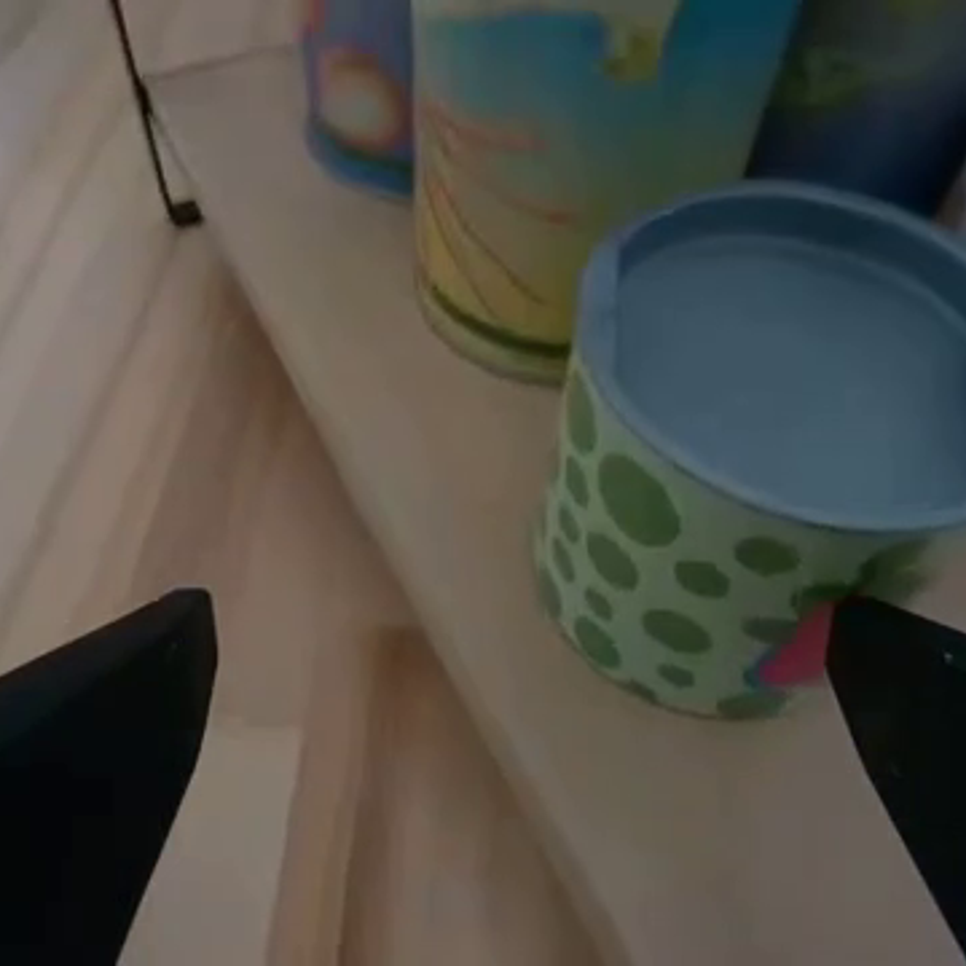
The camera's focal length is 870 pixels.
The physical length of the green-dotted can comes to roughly 0.081 m.
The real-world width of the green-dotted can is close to 0.057 m.
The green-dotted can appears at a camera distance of 0.110 m.
